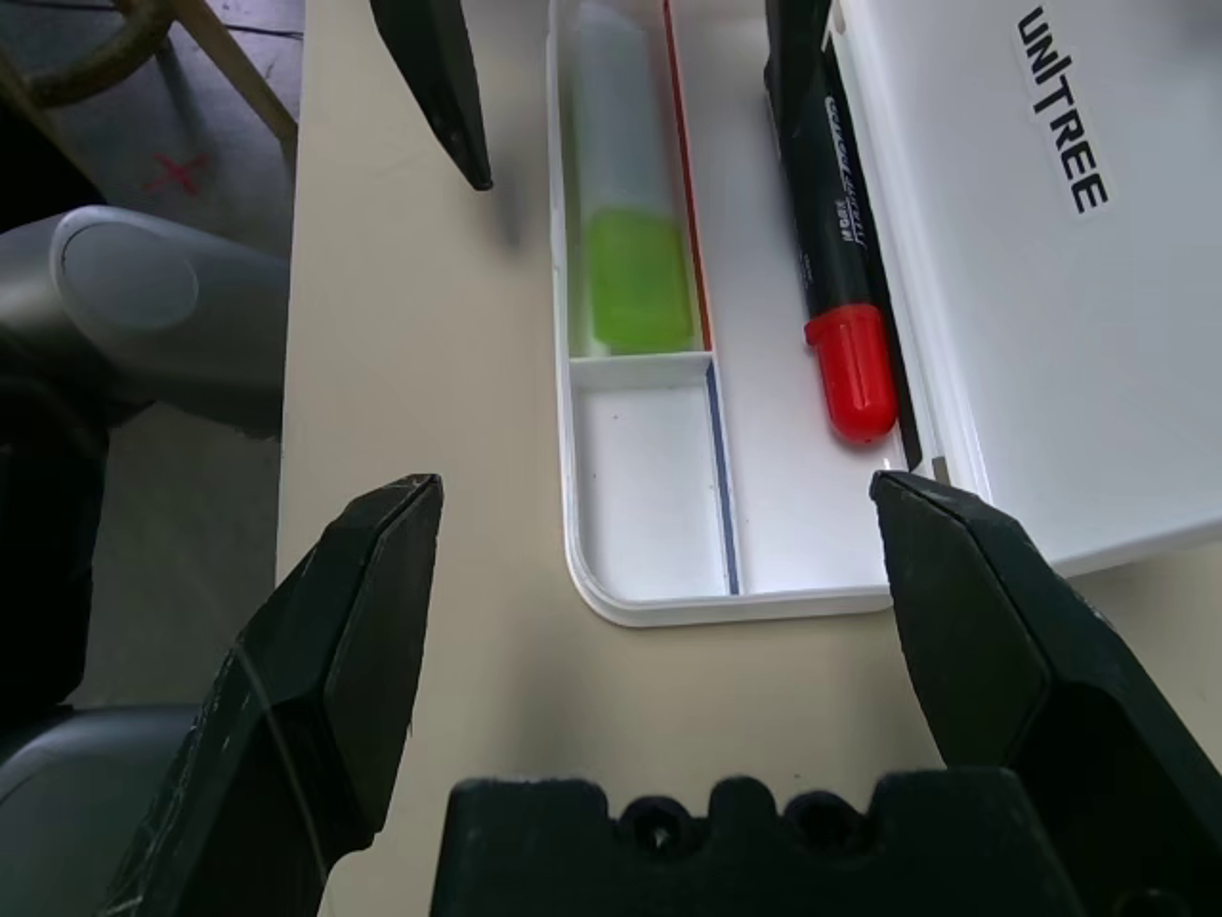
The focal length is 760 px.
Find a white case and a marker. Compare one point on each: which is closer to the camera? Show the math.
White case: pixel (1062, 329), depth ≈ 15.4 cm
Marker: pixel (846, 329), depth ≈ 18.7 cm
Depths: 15.4 < 18.7
Answer: white case
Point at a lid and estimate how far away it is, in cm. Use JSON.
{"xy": [1045, 134], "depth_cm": 16.2}
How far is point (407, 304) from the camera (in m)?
0.205
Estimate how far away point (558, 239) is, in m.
0.205
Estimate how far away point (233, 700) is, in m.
0.074
